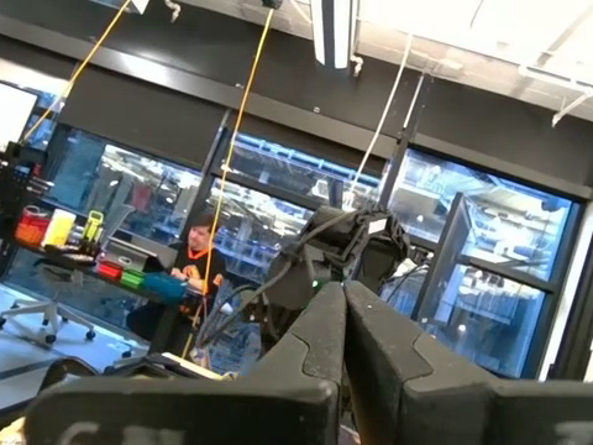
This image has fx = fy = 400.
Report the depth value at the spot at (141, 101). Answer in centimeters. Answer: The depth is 358.8cm.
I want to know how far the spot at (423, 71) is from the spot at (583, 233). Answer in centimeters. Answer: It's about 185.8cm.
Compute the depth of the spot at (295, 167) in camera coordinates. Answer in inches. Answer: It's 136.1in away.
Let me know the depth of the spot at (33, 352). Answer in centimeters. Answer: I'd say 276.1cm.
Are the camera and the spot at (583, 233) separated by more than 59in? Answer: yes
